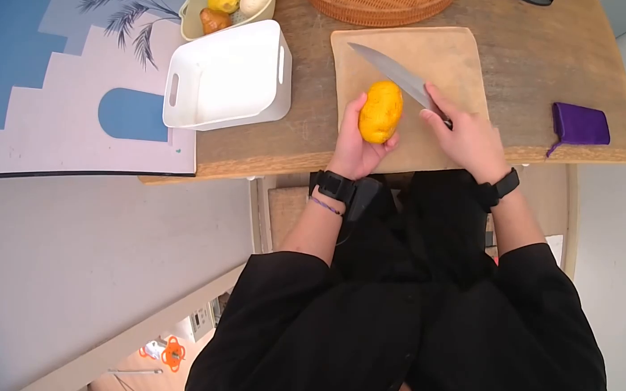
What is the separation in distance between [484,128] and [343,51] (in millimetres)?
280

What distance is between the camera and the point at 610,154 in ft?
1.10

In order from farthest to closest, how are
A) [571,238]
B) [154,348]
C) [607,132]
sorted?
1. [571,238]
2. [154,348]
3. [607,132]

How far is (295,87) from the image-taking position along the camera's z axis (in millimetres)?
492

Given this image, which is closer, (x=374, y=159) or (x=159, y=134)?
(x=374, y=159)

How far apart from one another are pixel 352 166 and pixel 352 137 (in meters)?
0.04

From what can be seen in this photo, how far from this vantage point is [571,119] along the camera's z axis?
335mm

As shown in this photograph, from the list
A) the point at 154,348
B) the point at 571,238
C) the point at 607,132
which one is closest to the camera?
the point at 607,132

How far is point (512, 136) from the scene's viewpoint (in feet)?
1.31

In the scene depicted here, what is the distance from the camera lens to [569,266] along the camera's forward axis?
0.98 meters

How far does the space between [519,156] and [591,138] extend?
0.611 feet

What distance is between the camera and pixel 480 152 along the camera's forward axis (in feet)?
1.01

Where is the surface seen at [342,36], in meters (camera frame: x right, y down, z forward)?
(0.044, -0.296, 0.449)

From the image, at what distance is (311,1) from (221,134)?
0.33 m

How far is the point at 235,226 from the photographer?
1142 millimetres

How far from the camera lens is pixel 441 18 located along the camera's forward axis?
16.57 inches

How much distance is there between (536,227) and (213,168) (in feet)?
1.92

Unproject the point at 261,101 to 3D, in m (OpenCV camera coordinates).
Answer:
(-0.085, -0.148, 0.415)

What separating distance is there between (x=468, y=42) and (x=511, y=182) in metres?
0.29

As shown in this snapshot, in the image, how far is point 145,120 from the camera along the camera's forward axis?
1.462 ft

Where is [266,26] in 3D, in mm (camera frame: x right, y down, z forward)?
(-91, -282, 399)

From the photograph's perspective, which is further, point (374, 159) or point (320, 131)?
point (320, 131)
